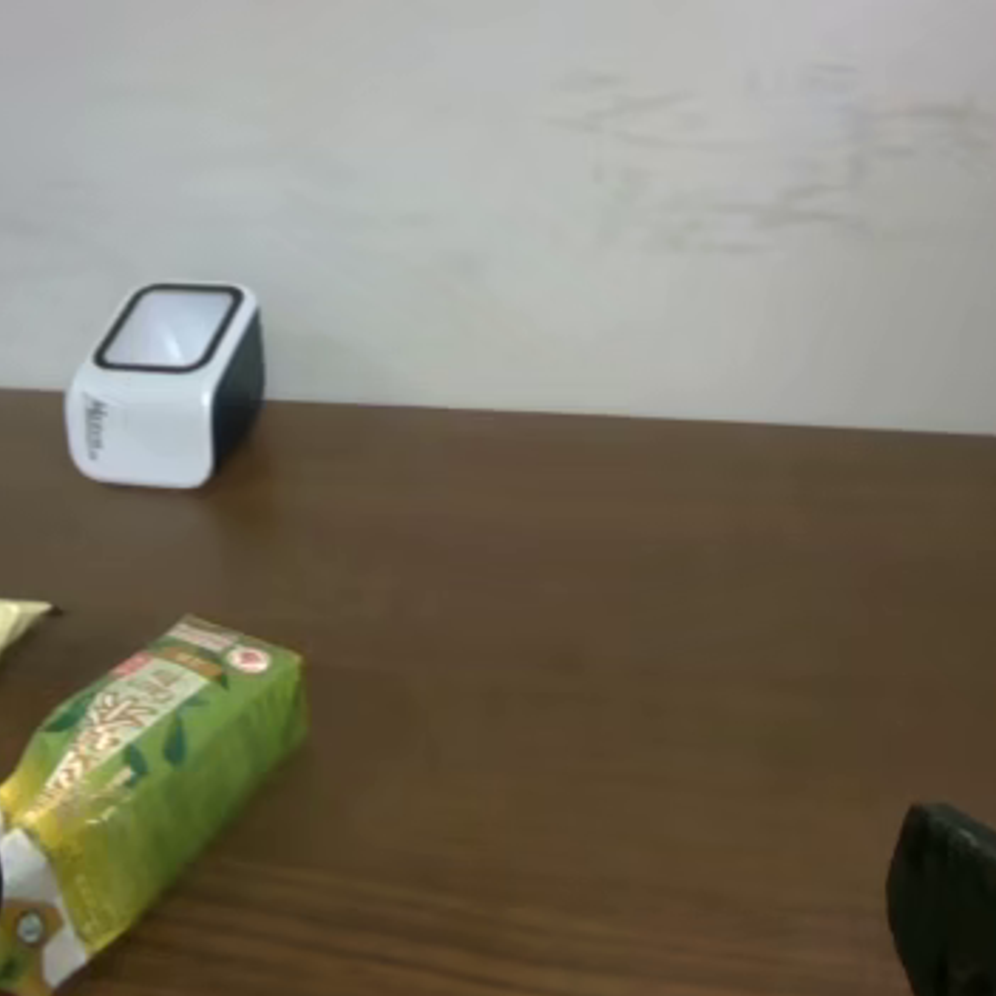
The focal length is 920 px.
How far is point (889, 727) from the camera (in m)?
0.357
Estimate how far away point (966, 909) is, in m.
0.081
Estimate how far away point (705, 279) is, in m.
0.573
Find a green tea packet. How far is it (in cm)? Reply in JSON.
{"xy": [148, 756], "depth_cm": 28.1}
